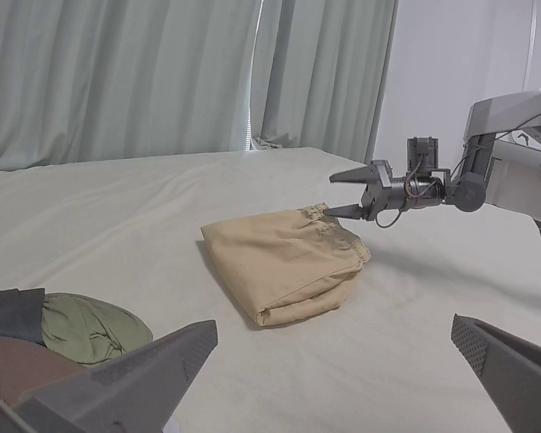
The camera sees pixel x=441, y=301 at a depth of 35.6 cm.
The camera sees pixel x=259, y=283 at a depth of 33.9 cm.
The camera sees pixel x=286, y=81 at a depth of 138.8 cm.
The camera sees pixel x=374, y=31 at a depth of 163.0 cm.
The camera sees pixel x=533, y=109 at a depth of 22.6 cm.
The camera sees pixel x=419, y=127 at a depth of 183.5 cm.
